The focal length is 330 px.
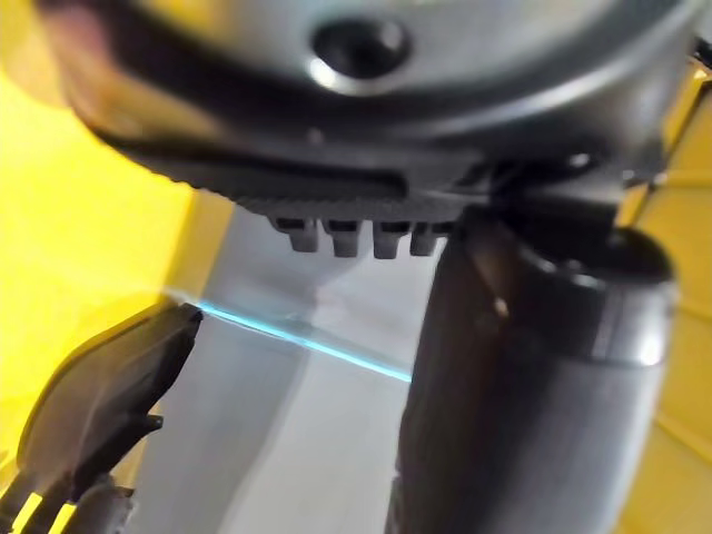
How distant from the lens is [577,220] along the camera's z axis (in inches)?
2.16

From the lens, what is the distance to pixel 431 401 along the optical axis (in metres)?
0.067

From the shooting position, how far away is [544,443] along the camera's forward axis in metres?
0.051

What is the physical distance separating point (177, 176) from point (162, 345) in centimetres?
10.5

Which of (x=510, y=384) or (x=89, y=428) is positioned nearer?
(x=510, y=384)

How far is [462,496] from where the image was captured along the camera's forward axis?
5.8 centimetres

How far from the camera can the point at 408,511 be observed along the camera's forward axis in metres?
0.070

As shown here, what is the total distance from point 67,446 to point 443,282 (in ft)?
0.440

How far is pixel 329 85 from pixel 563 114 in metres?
0.035

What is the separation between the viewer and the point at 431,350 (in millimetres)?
66

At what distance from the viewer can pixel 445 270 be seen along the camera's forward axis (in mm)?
63

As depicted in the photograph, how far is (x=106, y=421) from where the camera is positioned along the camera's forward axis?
0.122 metres

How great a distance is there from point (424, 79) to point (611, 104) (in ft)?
0.091

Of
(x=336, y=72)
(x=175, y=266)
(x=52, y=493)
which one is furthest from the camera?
(x=175, y=266)

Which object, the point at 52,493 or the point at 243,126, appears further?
the point at 52,493

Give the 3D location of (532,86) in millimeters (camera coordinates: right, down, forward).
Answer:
(23, -29, 48)

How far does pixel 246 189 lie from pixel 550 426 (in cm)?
6.4

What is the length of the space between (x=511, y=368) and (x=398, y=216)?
40 mm

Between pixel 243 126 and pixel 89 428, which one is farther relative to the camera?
pixel 89 428

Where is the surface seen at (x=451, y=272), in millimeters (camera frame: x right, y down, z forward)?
(15, -2, 62)

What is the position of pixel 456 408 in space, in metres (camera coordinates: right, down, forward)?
(0.016, 0.023, 0.062)

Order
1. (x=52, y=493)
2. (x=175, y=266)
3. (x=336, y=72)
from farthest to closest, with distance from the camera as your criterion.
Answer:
(x=175, y=266)
(x=52, y=493)
(x=336, y=72)

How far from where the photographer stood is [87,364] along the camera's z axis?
0.385 ft
